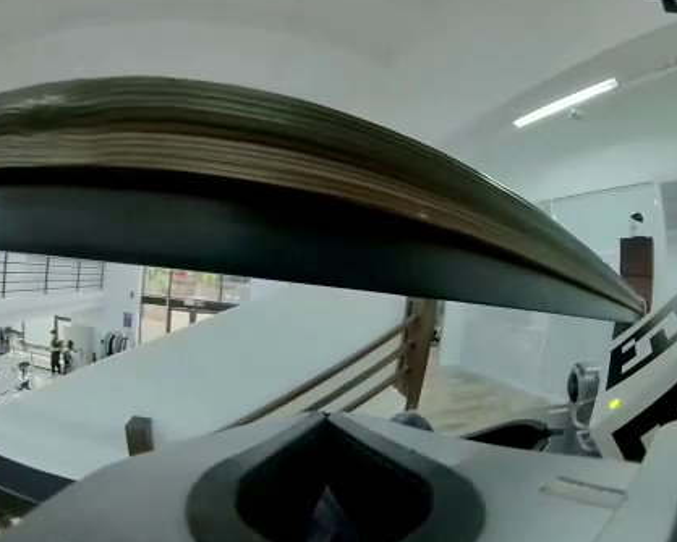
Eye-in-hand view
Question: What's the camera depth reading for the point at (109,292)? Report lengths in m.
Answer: 5.46 m

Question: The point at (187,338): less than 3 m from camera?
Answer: yes

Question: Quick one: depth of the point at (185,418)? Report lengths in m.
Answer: 1.25 m

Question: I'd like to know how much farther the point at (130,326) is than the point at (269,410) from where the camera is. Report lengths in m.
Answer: 4.21 m

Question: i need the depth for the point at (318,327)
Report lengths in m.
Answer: 1.60 m

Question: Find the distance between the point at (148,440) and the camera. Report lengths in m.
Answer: 1.08 m

